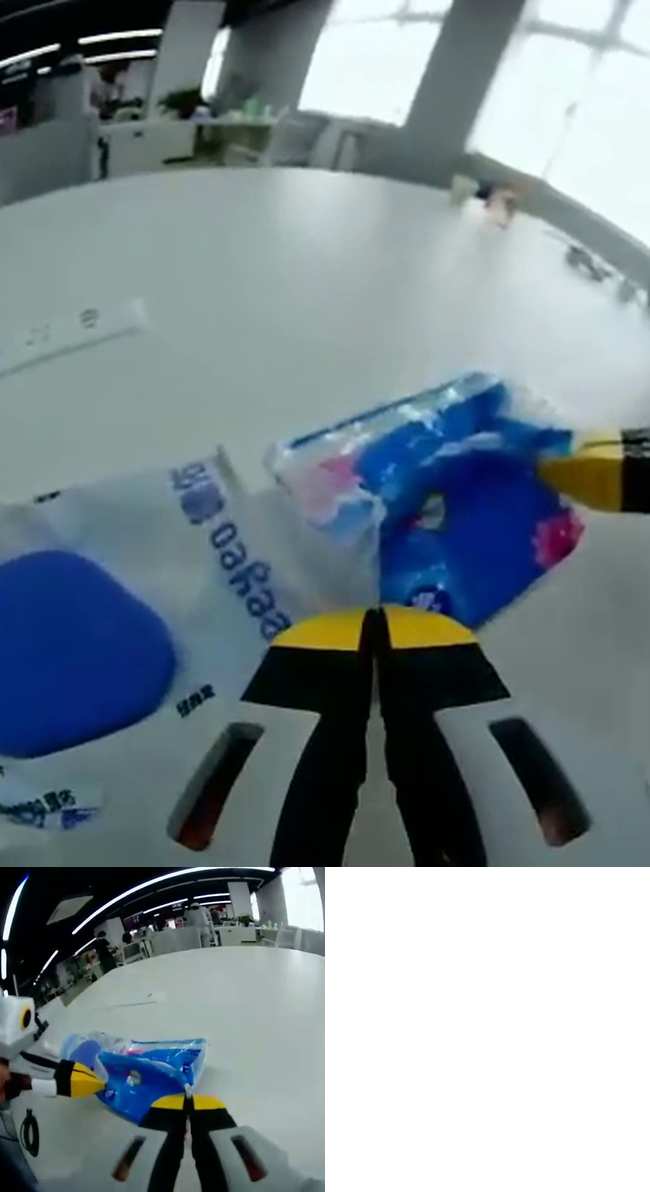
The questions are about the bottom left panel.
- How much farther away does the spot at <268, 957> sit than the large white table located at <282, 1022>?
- Approx. 0.223m.
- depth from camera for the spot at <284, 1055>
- Approx. 0.136m.
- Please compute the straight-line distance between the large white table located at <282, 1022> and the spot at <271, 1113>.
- Approx. 0.154m.
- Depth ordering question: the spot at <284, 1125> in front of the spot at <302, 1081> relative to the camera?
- Yep.
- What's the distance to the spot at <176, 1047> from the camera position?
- Approx. 0.156m.
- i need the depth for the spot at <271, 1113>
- Approx. 0.096m.
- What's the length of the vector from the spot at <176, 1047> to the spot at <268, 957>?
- Approx. 0.557m.
